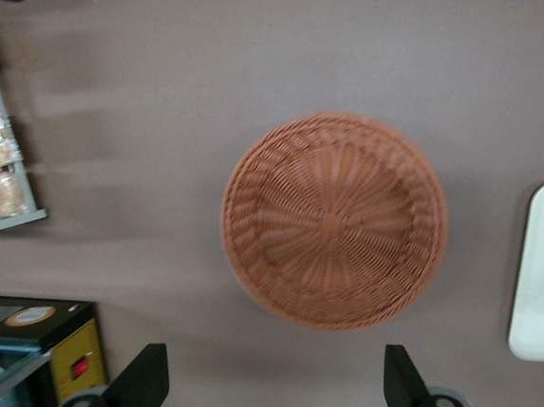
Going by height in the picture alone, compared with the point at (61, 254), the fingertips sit lower.
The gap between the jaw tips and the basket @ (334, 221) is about 36 cm.
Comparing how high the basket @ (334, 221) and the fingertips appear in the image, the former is higher.
